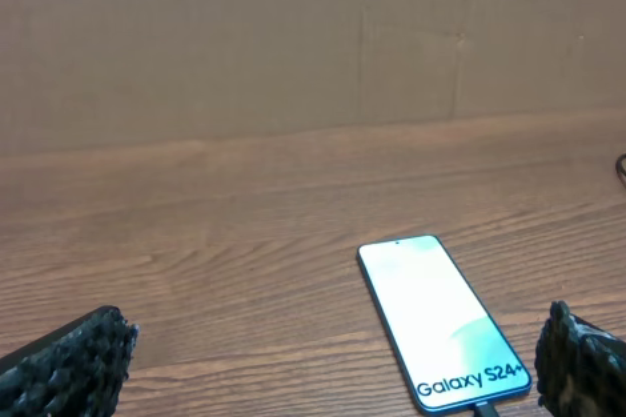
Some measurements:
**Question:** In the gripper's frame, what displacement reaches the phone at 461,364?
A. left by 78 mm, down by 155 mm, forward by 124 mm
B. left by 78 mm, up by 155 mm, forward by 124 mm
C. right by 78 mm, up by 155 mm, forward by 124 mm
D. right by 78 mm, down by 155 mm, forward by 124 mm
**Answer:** D

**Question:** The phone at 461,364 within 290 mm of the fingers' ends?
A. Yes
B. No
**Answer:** A

